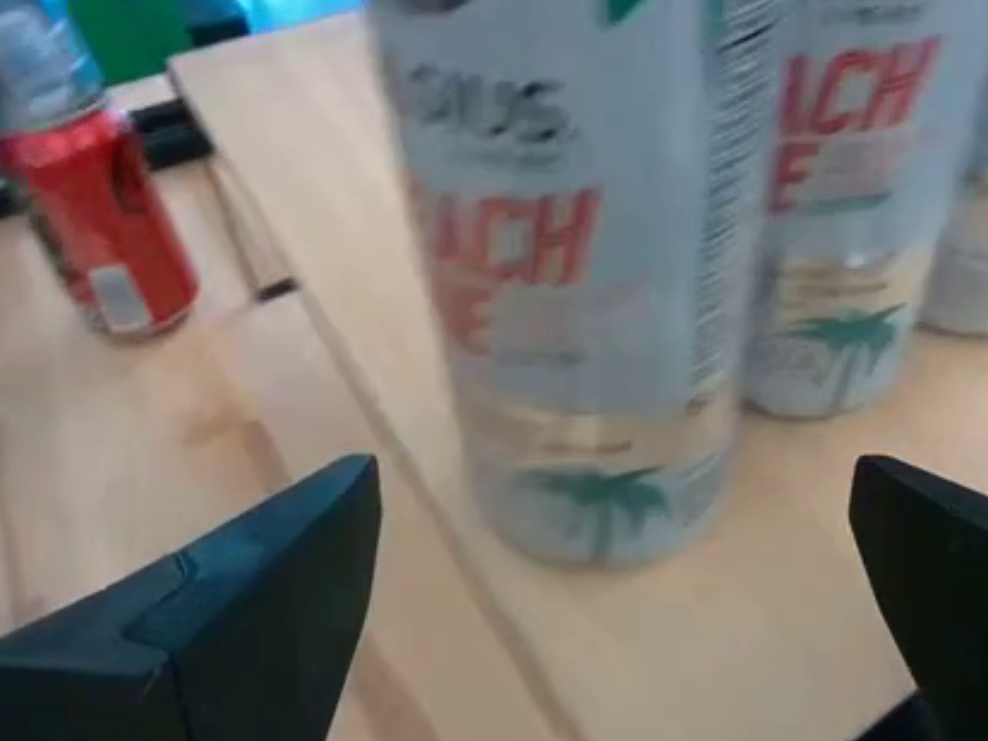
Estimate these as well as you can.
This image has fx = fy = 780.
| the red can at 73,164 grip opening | 0.058 m |
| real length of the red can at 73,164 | 0.116 m |
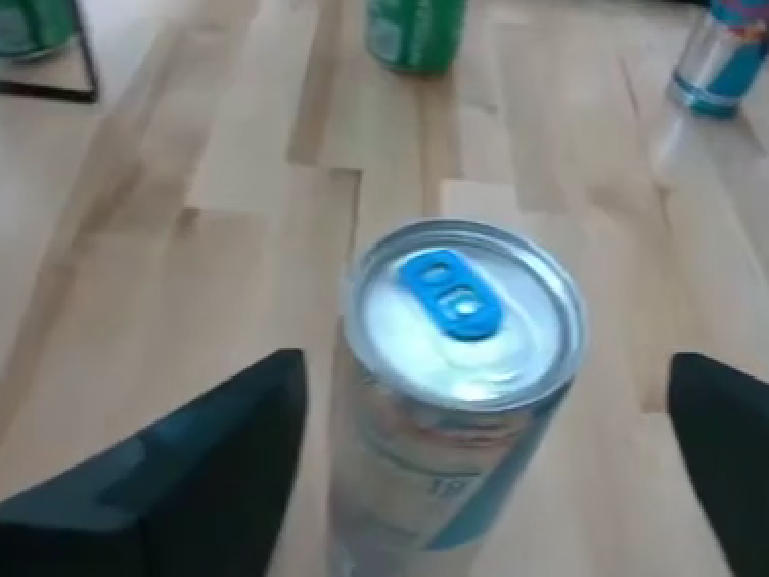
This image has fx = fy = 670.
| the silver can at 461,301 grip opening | 0.045 m |
